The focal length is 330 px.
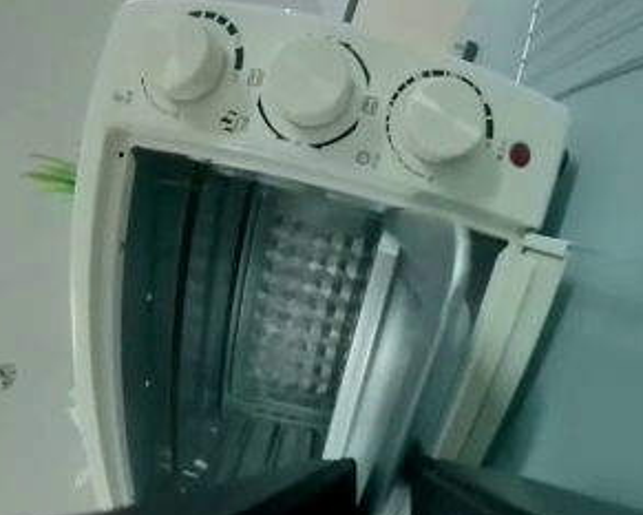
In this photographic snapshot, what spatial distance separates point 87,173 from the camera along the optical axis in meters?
0.166

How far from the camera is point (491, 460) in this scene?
16.6 centimetres

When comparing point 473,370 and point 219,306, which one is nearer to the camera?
point 473,370

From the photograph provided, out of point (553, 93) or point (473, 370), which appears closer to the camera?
point (473, 370)

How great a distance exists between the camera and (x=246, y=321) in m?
0.434

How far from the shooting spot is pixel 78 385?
188mm

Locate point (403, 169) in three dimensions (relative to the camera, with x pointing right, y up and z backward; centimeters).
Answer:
(3.8, 4.3, -15.3)

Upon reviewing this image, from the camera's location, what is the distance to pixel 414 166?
5.99 inches

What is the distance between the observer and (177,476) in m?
0.283

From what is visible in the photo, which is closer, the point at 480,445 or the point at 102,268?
the point at 480,445

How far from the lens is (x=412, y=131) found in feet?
0.464

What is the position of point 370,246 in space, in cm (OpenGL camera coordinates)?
(6.0, 1.4, -40.8)

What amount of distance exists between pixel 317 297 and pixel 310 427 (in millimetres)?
188

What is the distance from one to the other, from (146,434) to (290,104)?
25.8 cm

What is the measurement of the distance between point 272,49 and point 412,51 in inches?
2.57

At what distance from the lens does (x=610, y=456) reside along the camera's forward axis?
0.284ft

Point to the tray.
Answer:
(401,319)

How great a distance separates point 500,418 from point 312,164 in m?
0.159
